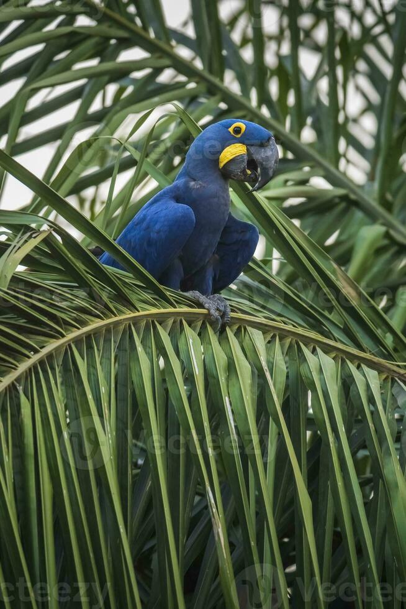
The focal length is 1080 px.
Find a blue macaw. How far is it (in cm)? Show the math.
Location: (202, 215)
Edges: (169, 286), (247, 120)
Apparent size = sqrt((247 - 169)**2 + (286 - 120)**2) = 183 px
Real size ~ 37.0 cm
Depth = focal length * real size / apparent size = 1080 * 37.0 / 183 = 218.4 cm
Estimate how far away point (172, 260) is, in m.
2.18
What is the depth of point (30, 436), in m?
1.55
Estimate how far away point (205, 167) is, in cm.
218.0
